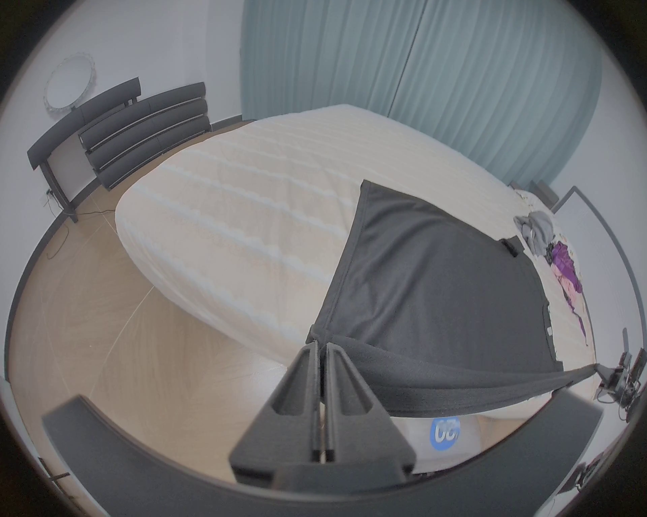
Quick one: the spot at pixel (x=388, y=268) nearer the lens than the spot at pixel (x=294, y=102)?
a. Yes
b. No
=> a
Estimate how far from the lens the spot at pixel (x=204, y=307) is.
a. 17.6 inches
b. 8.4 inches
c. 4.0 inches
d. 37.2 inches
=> b
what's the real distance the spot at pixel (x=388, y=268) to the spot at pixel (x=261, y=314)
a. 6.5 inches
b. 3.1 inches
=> a
